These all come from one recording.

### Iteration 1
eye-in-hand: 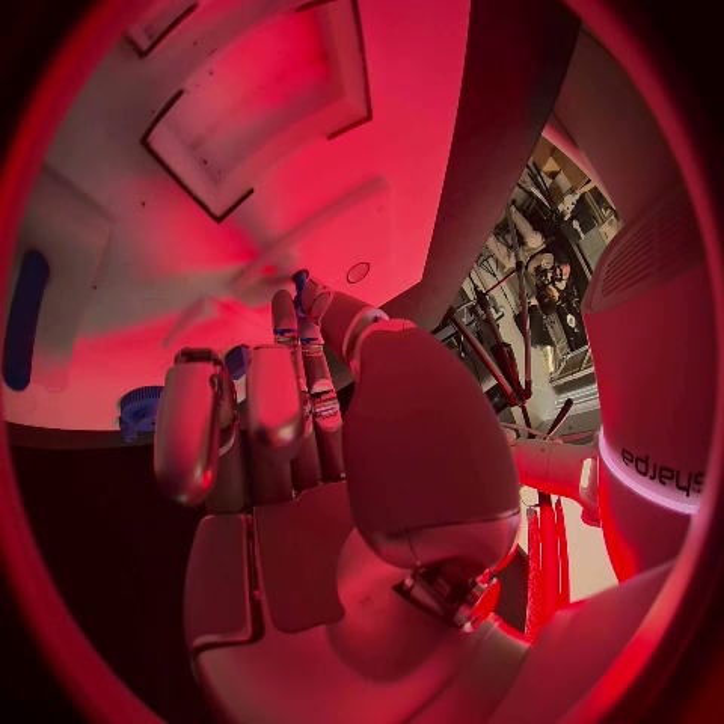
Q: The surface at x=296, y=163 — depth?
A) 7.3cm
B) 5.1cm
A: A
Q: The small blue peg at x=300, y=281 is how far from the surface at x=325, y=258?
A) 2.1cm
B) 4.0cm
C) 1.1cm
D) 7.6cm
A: A
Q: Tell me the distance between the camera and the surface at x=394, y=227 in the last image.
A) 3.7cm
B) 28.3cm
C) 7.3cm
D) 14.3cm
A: D

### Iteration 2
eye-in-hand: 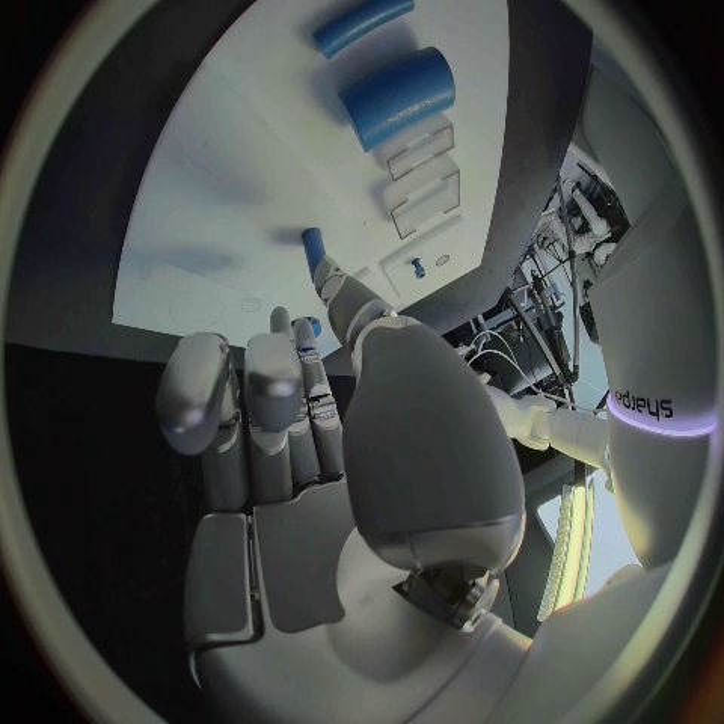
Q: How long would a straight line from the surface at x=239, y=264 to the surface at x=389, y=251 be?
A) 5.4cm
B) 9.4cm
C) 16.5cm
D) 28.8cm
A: C
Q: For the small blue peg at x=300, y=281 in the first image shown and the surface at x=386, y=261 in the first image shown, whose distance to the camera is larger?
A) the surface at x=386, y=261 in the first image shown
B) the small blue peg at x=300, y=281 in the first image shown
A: A
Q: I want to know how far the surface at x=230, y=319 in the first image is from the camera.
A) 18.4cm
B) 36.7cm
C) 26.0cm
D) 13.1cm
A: D
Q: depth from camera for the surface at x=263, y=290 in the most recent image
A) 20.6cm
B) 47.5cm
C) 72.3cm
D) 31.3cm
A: A
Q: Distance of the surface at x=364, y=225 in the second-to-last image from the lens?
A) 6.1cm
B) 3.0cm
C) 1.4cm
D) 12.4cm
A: D
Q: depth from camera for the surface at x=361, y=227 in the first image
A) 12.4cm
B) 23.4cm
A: A
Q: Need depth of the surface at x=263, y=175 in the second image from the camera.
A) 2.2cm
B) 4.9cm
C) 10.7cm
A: C
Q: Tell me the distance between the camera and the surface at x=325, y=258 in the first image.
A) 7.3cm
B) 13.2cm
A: B
